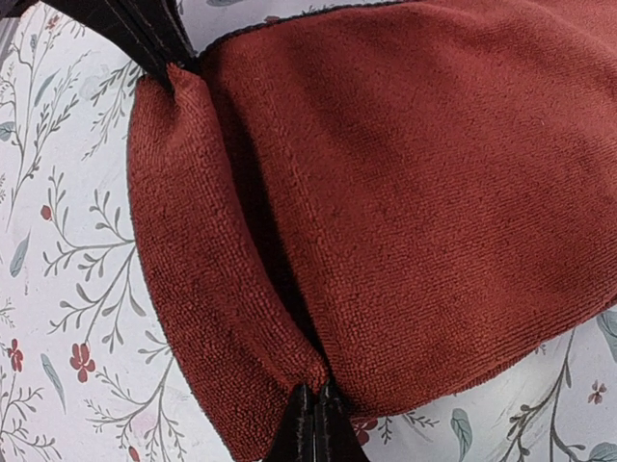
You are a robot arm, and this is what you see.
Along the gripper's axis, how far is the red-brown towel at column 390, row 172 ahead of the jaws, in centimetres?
3.3 cm.
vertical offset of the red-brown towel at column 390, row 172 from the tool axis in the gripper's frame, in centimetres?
6.1 cm up.
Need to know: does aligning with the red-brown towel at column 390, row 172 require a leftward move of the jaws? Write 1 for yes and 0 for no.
0
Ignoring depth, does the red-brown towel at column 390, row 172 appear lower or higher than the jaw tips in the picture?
Higher.
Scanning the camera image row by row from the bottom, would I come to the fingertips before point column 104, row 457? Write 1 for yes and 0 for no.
0.
